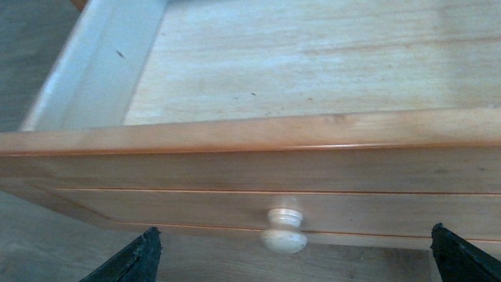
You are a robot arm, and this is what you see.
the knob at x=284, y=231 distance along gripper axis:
5cm
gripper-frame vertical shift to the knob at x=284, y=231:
4cm down
